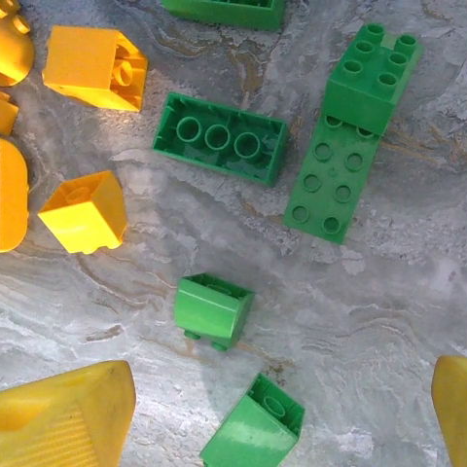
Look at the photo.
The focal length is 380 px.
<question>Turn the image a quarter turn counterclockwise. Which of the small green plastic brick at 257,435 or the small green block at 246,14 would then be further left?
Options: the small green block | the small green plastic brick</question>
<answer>the small green block</answer>
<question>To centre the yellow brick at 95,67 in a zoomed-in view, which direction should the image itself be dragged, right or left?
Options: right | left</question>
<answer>right</answer>
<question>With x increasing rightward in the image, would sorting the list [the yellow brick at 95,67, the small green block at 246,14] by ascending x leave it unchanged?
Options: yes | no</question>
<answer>yes</answer>
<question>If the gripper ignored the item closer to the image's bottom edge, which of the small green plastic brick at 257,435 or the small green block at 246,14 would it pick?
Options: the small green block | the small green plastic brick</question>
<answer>the small green block</answer>
